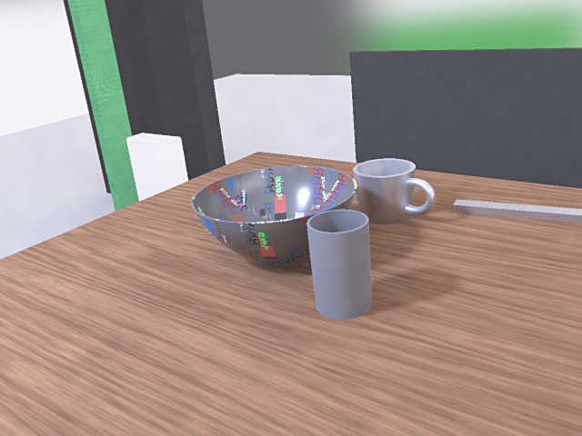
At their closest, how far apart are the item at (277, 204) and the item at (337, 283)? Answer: ~0.021 metres.
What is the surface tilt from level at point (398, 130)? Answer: ~90°.
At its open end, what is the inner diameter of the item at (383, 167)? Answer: ~0.064 metres.
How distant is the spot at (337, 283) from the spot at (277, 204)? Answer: ~0.217 metres.
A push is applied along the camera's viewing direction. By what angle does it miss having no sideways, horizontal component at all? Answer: ~68°.
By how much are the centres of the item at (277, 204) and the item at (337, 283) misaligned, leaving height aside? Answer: ~0.134 metres.
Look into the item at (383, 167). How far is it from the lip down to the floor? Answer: ~0.057 metres.
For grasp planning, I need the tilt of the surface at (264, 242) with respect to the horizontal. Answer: ~59°.
